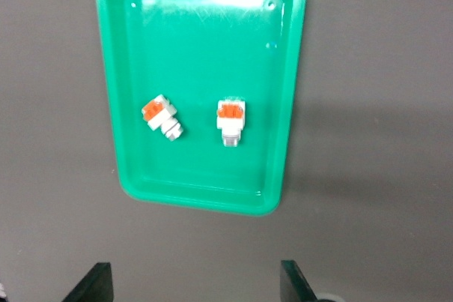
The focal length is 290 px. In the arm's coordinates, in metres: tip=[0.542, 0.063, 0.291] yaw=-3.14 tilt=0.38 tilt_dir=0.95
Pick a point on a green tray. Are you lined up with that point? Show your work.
Green tray: at (197, 47)
Spot straight below the gripper: (253, 137)
Gap right in the picture ≈ -0.082 m
Gap up in the picture ≈ 0.125 m
Picture right, in the arm's axes = (cos(yaw), sin(yaw)) = (cos(-3.14), sin(-3.14)) = (-1.000, -0.002)
Picture up, in the arm's axes = (-sin(yaw), cos(yaw)) = (0.002, -1.000)
Move = gap right × picture right + gap up × picture up = -0.082 × (-1.000, -0.002) + 0.125 × (0.002, -1.000) = (0.082, -0.125) m
Goal = tip + move = (0.542, 0.063) + (0.082, -0.125) = (0.624, -0.062) m
Length of the move = √(0.082² + (-0.125)²) = 0.149 m
Lined up (within 0.02 m)? 0.149 ≥ 0.02, so no
